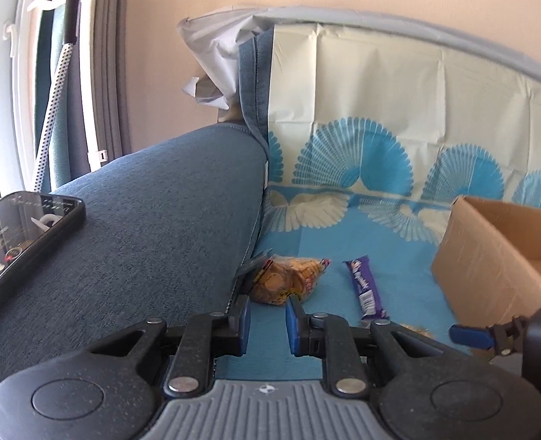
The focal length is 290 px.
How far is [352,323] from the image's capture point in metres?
0.30

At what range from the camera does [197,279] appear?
18.8cm

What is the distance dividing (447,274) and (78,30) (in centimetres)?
82.4

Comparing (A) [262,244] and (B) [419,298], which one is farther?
(A) [262,244]

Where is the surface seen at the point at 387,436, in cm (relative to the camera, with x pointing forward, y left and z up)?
(4.1, -2.4, -4.3)

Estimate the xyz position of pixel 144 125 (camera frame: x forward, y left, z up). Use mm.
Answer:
(800, 396, 301)

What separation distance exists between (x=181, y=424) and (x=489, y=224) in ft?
1.13

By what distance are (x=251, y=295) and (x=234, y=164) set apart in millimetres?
173

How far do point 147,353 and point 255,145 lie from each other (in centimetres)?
49.5

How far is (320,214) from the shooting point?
0.54 m

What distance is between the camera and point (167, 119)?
787 mm

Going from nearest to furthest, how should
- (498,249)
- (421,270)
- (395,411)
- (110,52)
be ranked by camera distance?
(395,411) → (498,249) → (421,270) → (110,52)

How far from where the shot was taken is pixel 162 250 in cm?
17.1

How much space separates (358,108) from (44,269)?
59.2 cm

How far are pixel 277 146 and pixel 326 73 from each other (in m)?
0.19

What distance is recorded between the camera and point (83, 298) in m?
0.11

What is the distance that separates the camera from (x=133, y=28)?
2.192 feet

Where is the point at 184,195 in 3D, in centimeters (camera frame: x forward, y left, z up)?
(23.6, 7.4, 2.1)

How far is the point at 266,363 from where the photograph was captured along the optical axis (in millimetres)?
255

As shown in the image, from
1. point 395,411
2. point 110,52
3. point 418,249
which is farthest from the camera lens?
point 110,52

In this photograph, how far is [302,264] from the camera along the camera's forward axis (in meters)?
0.32

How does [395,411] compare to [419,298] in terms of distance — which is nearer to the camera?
[395,411]
